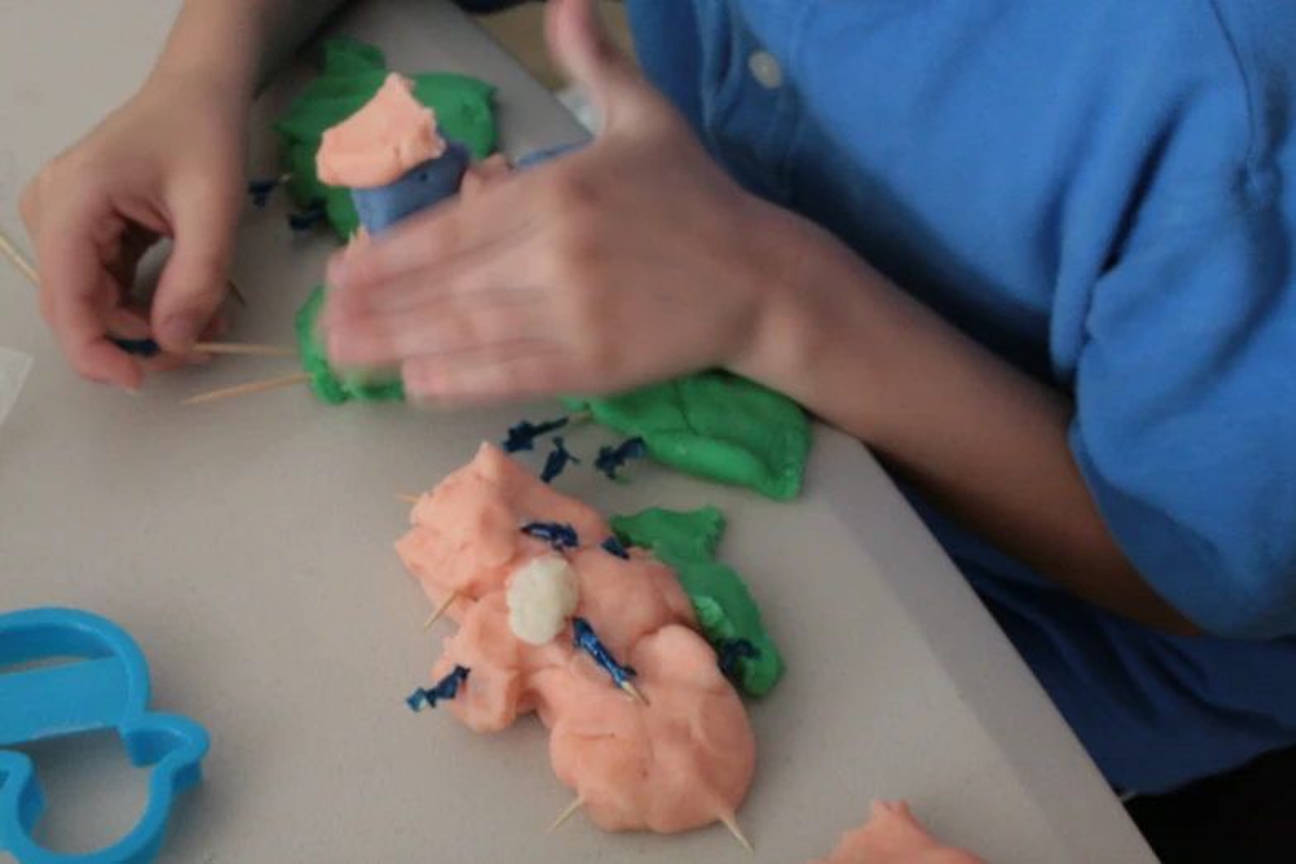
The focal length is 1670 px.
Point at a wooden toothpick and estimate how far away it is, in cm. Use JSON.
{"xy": [247, 389], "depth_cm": 60.7}
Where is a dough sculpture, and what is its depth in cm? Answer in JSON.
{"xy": [566, 679], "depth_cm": 51.4}
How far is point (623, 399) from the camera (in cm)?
58.5
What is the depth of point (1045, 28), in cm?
57.6
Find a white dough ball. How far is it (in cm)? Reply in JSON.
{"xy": [542, 600], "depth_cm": 51.2}
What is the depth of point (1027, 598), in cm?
73.8
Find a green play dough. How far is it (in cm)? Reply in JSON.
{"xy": [715, 431], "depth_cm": 58.1}
